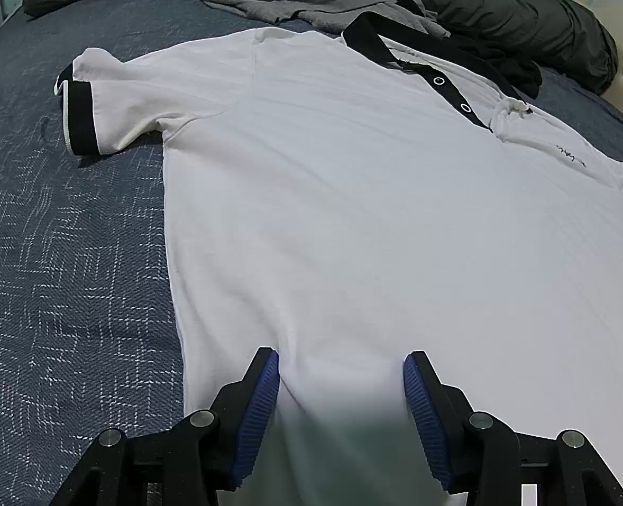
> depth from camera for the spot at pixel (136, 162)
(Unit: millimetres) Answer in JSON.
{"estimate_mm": 158}
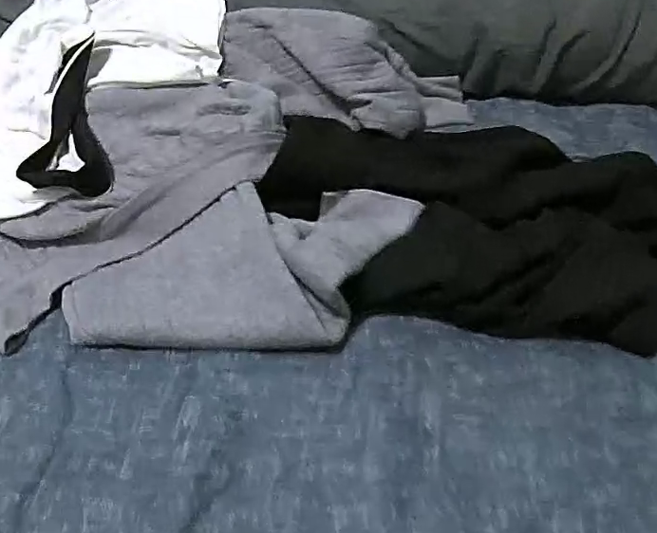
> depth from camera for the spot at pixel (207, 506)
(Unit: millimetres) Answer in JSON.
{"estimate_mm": 274}
